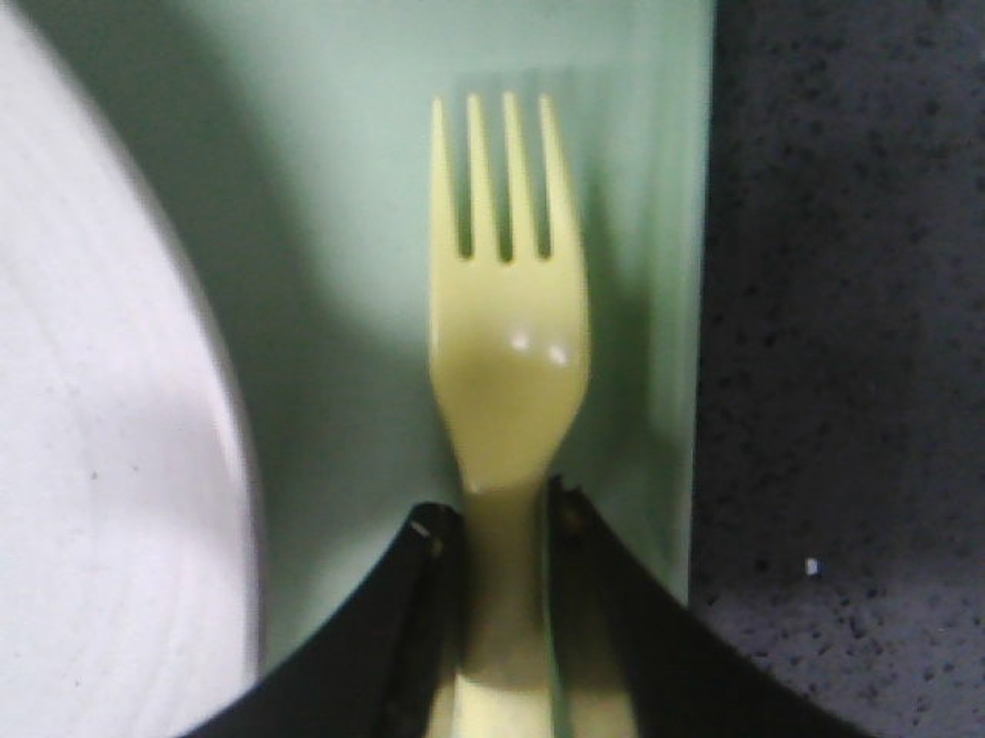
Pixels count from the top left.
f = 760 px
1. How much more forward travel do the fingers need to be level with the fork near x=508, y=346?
~0.6 centimetres
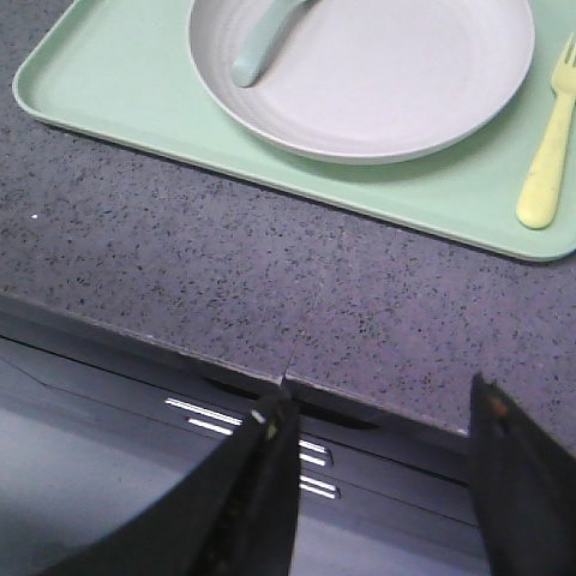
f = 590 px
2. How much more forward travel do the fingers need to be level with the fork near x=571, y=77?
~32.6 centimetres
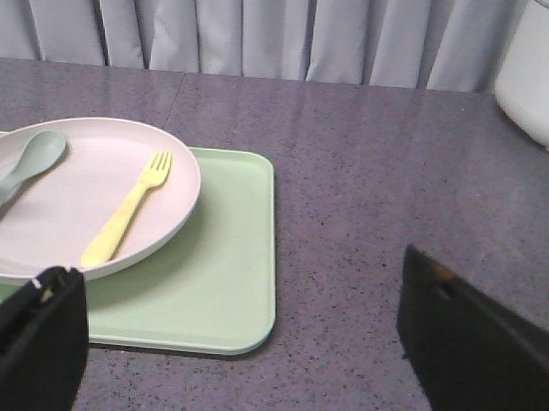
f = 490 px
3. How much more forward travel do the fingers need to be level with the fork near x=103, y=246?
~27.3 centimetres
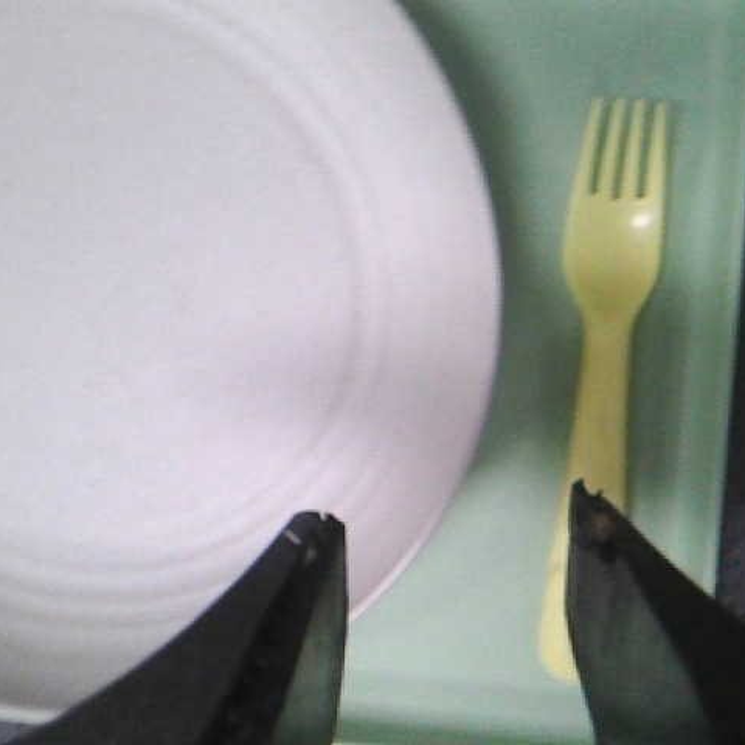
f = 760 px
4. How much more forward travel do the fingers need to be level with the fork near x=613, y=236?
~10.5 centimetres
